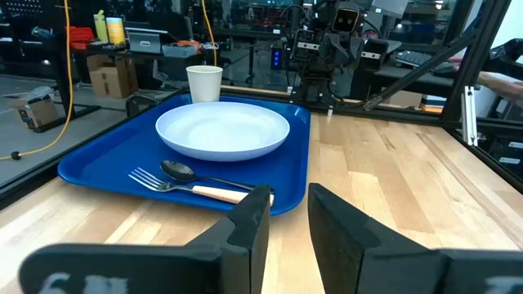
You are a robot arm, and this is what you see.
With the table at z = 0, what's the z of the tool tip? 6.6 inches
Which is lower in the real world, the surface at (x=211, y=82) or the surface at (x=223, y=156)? the surface at (x=223, y=156)
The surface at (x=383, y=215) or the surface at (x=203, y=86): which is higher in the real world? the surface at (x=203, y=86)
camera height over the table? 9.2 inches
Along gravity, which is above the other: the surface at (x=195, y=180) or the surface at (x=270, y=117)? the surface at (x=270, y=117)
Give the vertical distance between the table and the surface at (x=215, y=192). 0.6 inches
